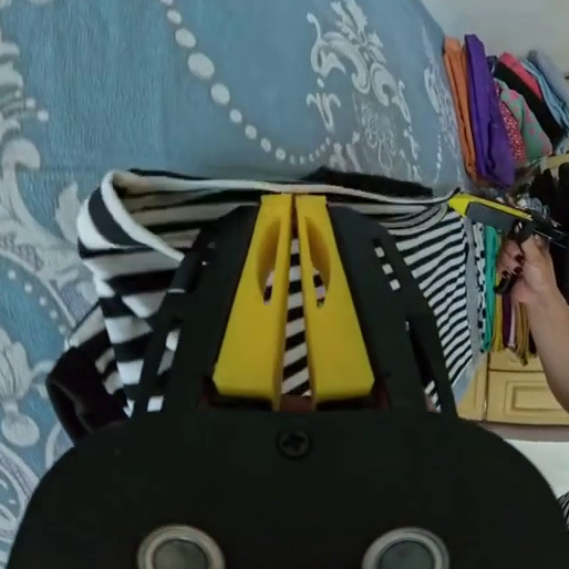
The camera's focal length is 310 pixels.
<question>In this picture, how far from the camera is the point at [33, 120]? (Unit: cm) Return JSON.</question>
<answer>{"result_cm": 13.9}</answer>
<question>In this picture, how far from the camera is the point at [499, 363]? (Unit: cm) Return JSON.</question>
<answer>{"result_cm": 195.1}</answer>
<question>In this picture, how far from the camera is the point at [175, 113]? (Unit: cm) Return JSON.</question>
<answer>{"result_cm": 20.9}</answer>
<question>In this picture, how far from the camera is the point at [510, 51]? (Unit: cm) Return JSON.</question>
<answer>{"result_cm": 101.6}</answer>
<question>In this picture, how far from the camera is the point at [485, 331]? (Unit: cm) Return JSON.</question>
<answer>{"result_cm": 89.7}</answer>
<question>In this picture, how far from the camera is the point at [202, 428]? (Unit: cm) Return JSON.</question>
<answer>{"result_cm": 5.8}</answer>
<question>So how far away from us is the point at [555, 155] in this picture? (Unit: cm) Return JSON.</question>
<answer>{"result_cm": 116.3}</answer>
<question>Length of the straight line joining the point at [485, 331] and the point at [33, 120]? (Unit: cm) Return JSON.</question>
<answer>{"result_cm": 114.0}</answer>
